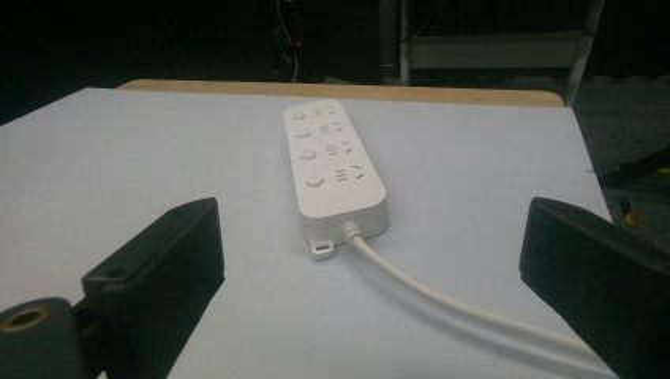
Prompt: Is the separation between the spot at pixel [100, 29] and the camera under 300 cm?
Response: Yes

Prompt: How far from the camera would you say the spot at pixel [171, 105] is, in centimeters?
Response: I'd say 54.7 cm.

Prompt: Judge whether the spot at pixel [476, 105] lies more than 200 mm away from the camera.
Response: Yes

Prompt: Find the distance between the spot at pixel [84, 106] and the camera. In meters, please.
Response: 0.589 m from the camera.

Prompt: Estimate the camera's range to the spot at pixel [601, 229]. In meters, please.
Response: Around 0.073 m.

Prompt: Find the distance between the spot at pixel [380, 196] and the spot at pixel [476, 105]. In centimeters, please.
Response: 25.4 cm

